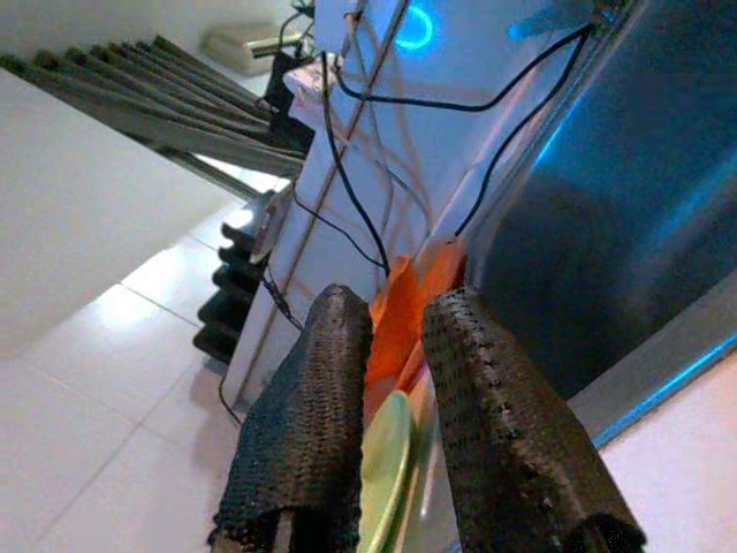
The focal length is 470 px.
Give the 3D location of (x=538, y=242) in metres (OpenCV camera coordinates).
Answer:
(0.174, -0.028, 0.468)

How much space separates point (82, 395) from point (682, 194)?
1.012m

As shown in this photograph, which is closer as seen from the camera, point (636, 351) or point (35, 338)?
point (636, 351)

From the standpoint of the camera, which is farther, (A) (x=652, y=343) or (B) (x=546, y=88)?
(B) (x=546, y=88)

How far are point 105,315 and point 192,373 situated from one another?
0.241 m

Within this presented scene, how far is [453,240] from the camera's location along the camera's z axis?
1.972 feet

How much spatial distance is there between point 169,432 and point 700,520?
94.6cm

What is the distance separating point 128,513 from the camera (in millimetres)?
783

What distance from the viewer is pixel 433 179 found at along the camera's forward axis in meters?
0.608

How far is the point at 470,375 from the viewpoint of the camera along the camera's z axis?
0.072 m

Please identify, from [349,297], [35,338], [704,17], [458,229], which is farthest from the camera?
[35,338]

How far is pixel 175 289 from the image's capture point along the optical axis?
3.693ft

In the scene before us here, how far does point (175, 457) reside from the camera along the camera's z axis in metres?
0.867

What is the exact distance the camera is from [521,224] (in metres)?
0.476

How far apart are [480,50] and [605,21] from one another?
5.08 inches

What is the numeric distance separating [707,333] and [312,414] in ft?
0.408

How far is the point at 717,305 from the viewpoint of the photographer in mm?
131

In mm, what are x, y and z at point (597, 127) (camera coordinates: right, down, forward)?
(215, -134, 429)

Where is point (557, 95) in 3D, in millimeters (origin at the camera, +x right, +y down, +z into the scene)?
(202, -187, 488)

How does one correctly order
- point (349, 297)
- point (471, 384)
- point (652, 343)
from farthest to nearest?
point (652, 343), point (349, 297), point (471, 384)

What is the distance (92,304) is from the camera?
3.356ft

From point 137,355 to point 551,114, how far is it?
3.004 ft
